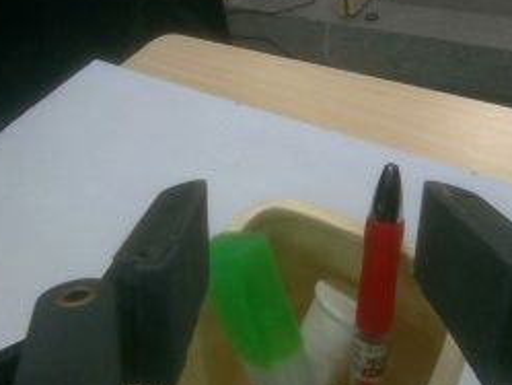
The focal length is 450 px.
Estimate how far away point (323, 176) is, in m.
0.319
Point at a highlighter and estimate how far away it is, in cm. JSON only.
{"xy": [247, 291], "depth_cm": 12.9}
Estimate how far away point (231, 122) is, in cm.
37.7
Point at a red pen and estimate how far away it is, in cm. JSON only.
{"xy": [383, 227], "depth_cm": 9.8}
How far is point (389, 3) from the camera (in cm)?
178.4
